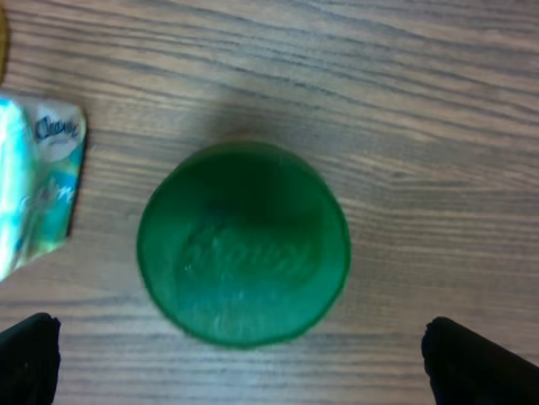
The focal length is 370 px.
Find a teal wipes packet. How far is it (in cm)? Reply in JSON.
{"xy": [20, 133], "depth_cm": 13.9}
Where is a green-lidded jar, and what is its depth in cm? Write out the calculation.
Position in the image: (245, 245)
Edges: (171, 173), (317, 320)
Span in the image = √((317 - 171)² + (320 - 173)²) = 207 px
Real span ≈ 6.5 cm
Depth = focal length × real span / span in the image = 370 × 6.5 / 207 = 11.6 cm
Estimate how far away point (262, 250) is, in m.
0.11
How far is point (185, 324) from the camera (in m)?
0.12
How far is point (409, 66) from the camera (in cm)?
17.6
